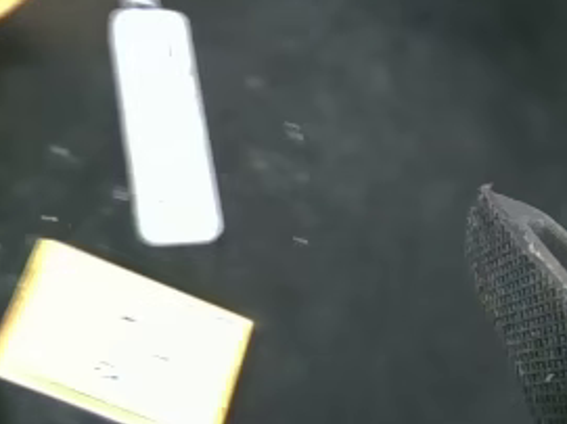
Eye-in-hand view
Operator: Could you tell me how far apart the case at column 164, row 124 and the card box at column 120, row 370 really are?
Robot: approx. 12.4 centimeters
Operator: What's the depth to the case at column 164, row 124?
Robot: approx. 32.9 centimeters
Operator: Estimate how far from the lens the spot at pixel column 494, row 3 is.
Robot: approx. 46.1 centimeters
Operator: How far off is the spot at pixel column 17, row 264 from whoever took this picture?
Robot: approx. 28.5 centimeters
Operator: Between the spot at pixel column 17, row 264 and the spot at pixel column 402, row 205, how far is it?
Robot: approx. 20.2 centimeters
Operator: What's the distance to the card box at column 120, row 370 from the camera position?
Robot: approx. 26.9 centimeters
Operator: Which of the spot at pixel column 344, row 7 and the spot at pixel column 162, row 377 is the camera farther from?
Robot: the spot at pixel column 344, row 7
